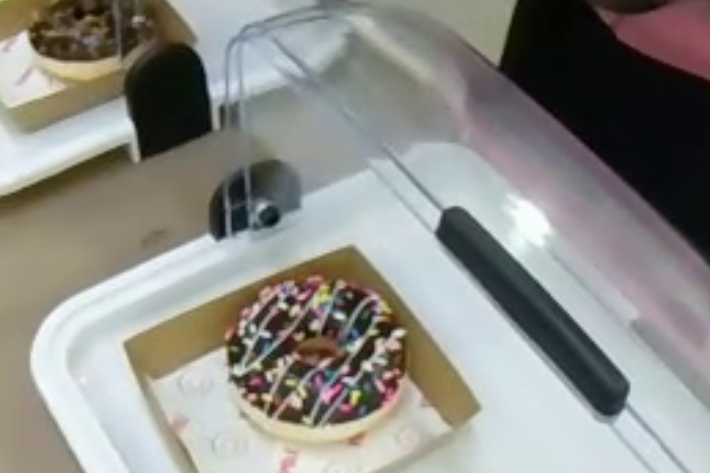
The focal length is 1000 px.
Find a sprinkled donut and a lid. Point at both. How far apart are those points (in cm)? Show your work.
Sprinkled donut: at (315, 350), depth ≈ 51.0 cm
Lid: at (386, 103), depth ≈ 39.5 cm
Gap across the image ≈ 10.4 cm
Depth gap = 51.0 − 39.5 = 11.5 cm
Total distance = √(gap across the image² + depth gap²) = √(10.4² + 11.5²) = 15.5 cm
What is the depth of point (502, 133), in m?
0.40
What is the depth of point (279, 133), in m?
0.50
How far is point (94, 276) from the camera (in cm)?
57.3
